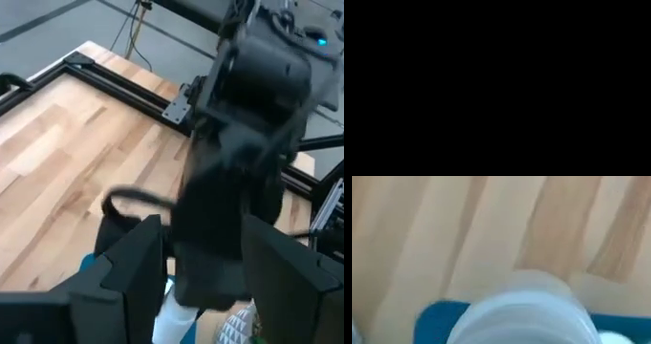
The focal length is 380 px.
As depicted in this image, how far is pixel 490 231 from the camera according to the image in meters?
0.309

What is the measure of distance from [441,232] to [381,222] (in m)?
0.051

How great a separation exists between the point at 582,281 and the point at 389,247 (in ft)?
0.513

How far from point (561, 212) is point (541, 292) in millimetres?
228

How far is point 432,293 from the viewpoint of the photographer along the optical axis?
0.981ft

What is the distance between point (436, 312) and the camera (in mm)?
228

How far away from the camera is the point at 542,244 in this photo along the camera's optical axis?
30.4 centimetres

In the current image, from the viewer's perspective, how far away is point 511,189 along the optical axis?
31.7cm

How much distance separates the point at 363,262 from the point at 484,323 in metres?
0.258

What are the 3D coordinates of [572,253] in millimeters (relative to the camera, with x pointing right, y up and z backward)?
(55, 4, -300)

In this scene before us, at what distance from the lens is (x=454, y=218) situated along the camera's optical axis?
313 mm

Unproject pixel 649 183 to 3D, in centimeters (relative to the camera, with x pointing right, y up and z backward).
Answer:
(11.7, 6.0, -31.1)

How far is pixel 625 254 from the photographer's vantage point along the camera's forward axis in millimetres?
298

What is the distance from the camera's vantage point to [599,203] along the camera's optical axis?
0.310 metres

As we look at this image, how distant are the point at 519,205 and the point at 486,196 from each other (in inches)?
1.10

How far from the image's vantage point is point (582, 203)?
12.22 inches

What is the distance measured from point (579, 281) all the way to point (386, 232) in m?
0.160

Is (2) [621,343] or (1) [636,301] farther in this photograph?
(1) [636,301]

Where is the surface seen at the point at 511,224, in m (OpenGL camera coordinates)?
(0.008, 0.028, -0.309)
